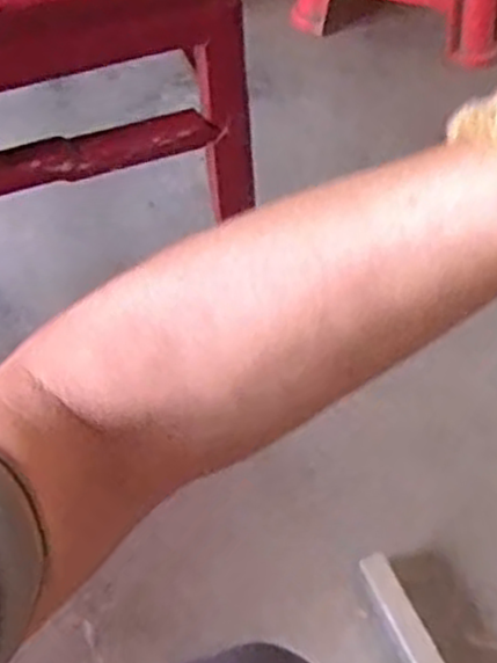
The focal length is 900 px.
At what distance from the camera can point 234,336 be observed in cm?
29.0

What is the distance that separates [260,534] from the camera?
97.9cm

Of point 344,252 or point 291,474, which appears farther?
point 291,474

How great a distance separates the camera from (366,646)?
93.6 cm

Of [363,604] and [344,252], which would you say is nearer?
[344,252]

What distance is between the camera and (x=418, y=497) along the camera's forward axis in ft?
3.300

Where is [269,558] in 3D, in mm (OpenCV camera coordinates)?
(21, 229, 975)

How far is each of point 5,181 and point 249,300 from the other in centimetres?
65.5

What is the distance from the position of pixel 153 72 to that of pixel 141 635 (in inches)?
36.97

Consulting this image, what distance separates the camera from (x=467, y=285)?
27.4 cm

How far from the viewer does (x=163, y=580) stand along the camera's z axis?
954 millimetres

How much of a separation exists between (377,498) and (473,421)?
0.460ft

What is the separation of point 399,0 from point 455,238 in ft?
4.646

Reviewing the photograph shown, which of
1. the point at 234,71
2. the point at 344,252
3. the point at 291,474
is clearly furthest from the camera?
the point at 291,474

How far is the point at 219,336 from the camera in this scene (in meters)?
0.290

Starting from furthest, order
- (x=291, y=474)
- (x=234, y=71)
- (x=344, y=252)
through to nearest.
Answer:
(x=291, y=474)
(x=234, y=71)
(x=344, y=252)

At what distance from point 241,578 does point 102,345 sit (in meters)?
0.713

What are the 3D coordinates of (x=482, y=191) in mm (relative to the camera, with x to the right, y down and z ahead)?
(68, -41, 257)

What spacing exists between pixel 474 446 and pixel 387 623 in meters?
0.212

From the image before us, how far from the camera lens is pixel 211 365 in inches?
11.56

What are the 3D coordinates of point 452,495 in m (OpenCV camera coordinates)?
(0.220, 0.173, 1.012)

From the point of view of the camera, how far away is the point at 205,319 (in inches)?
11.42
